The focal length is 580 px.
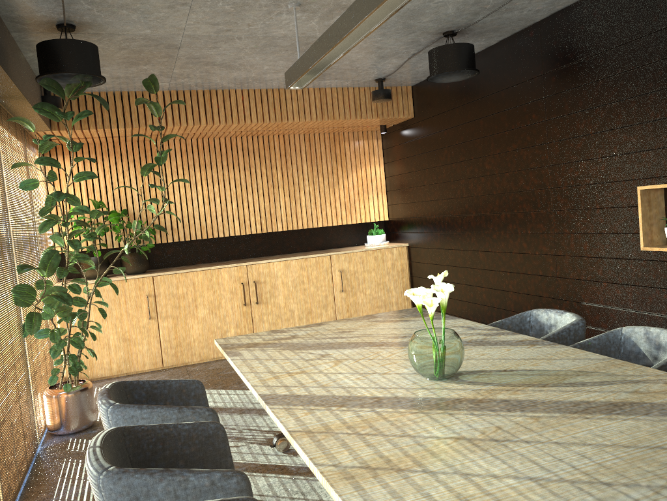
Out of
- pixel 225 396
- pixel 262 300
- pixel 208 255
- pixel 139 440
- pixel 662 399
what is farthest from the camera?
pixel 208 255

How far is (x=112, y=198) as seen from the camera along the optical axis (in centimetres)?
788

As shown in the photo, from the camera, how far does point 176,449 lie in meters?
2.85

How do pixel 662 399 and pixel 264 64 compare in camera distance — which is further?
pixel 264 64

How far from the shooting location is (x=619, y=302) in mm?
5022

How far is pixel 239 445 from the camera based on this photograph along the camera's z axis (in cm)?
479

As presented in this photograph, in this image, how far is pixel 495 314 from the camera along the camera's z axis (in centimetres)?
679

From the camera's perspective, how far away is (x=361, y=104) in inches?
309

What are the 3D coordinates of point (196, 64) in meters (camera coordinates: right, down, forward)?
(-1.42, -1.92, 5.98)

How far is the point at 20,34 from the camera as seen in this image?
4.64 metres

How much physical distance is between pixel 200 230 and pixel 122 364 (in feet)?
7.21

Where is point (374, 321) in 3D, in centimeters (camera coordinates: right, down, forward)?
(34, 58, 471)

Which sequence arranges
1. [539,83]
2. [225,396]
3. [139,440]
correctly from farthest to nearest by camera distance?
[225,396] → [539,83] → [139,440]

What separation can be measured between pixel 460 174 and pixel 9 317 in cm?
510

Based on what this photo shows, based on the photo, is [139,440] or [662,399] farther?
[139,440]

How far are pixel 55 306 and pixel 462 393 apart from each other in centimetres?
491

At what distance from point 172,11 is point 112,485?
11.7ft

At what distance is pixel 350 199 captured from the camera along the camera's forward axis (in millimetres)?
9047

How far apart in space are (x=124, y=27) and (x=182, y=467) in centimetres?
356

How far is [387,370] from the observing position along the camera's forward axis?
3245 mm

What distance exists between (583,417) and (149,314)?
6110mm

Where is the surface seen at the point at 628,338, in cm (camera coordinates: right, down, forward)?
(190, 56, 371)

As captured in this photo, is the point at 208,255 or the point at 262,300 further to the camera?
the point at 208,255
